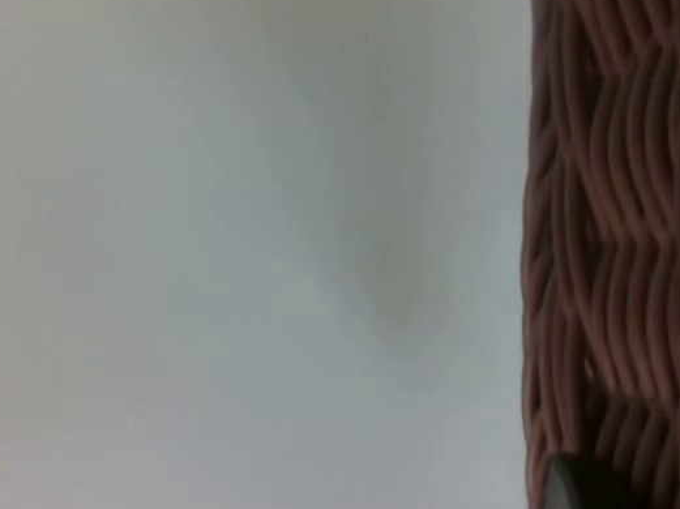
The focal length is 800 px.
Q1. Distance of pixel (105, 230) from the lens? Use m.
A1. Approx. 0.280 m.

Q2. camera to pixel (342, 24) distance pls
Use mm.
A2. Approx. 310 mm.

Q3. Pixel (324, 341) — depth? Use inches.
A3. Approx. 12.1 in.

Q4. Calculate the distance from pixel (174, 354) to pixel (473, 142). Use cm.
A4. Approx. 14.6 cm.

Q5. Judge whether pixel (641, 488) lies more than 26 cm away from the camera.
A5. No.

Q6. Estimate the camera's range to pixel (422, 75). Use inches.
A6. Approx. 12.7 in.

